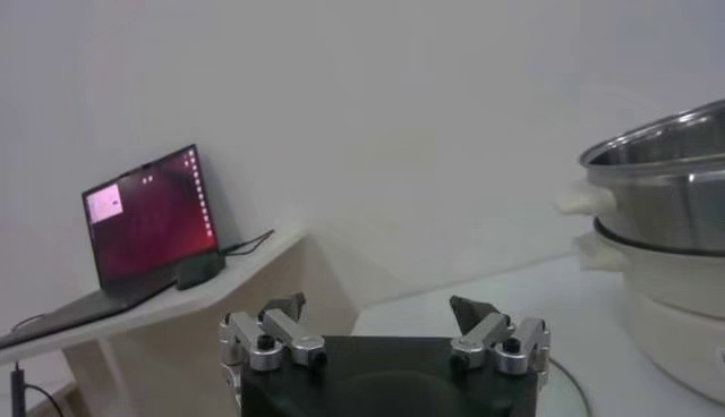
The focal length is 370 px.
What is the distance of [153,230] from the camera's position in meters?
0.872

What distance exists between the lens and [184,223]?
84.3 centimetres

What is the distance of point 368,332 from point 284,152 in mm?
408

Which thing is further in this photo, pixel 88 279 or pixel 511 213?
pixel 88 279

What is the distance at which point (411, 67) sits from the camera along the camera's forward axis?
0.695m

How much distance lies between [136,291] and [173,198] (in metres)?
0.243

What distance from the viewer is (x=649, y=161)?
422 mm

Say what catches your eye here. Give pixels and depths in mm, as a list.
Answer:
- steamer [663, 183]: 293 mm

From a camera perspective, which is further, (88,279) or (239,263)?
(88,279)

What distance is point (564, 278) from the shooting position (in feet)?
2.065

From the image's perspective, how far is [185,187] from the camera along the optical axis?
32.97 inches

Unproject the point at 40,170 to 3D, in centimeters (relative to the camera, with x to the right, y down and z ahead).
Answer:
(-86.3, -10.5, 98.1)

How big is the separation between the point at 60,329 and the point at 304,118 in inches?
22.27

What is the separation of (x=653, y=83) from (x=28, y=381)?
1790 millimetres

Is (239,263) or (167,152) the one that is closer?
(239,263)

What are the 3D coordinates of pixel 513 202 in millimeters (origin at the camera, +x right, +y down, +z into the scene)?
(285, -15, 710)

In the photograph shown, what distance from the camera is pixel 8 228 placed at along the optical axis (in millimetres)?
1064

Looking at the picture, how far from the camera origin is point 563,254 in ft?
2.329
